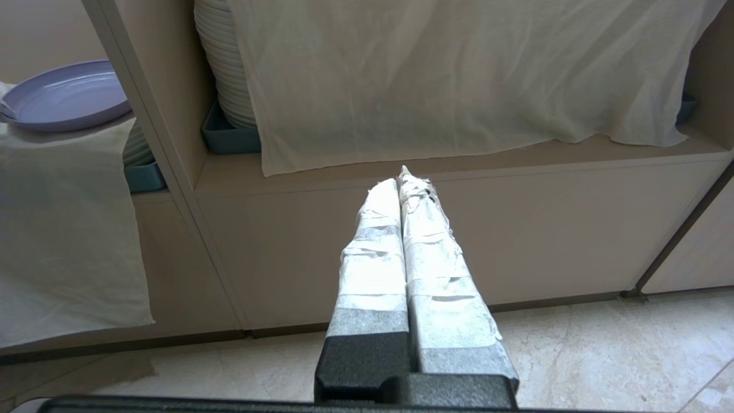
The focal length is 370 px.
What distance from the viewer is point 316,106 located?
20.24 inches

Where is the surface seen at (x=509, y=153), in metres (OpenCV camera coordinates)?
(0.212, -0.084, 0.546)

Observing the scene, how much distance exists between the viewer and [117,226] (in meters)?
0.50

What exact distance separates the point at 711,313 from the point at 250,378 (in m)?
0.98

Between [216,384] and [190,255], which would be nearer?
[190,255]

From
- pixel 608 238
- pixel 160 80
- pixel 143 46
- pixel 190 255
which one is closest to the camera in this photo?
pixel 143 46

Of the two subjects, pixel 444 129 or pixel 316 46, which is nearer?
pixel 316 46

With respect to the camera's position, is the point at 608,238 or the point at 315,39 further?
the point at 608,238

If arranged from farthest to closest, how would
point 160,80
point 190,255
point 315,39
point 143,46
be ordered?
point 190,255 > point 315,39 > point 160,80 > point 143,46

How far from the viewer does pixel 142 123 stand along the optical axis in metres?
0.43

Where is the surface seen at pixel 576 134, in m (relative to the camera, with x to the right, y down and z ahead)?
(0.323, -0.117, 0.562)

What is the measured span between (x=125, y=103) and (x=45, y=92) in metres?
0.17

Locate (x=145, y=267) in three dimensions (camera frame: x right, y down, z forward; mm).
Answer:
(-351, 91, 575)

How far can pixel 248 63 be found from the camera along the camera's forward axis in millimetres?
472

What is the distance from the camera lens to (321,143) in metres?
0.53

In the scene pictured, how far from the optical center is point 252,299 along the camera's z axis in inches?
25.76

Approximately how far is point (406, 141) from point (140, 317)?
0.51 meters

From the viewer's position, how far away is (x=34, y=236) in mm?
489

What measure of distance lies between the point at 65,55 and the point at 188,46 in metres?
0.33

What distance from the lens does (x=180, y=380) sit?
2.322ft

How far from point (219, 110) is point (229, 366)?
48.8 centimetres

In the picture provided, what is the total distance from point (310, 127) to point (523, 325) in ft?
1.90

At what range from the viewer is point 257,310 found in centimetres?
67.6
